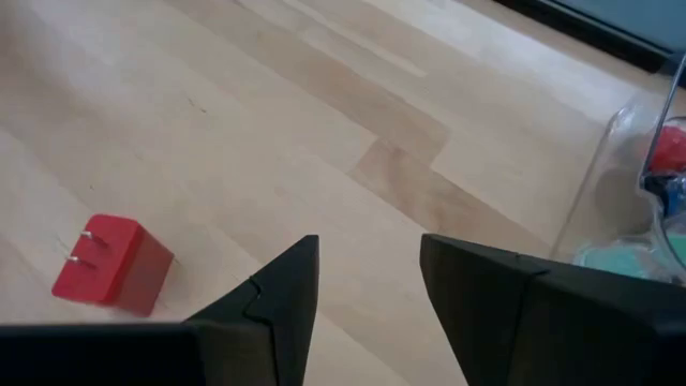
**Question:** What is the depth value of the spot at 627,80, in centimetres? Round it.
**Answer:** 34 centimetres.

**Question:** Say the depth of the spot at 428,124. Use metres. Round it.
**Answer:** 0.30 metres.

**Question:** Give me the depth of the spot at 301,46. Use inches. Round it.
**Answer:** 13 inches.

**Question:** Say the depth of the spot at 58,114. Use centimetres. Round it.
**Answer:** 29 centimetres.

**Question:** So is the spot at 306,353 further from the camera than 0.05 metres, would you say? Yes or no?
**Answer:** Yes.

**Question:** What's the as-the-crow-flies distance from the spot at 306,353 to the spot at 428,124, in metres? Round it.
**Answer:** 0.25 metres.

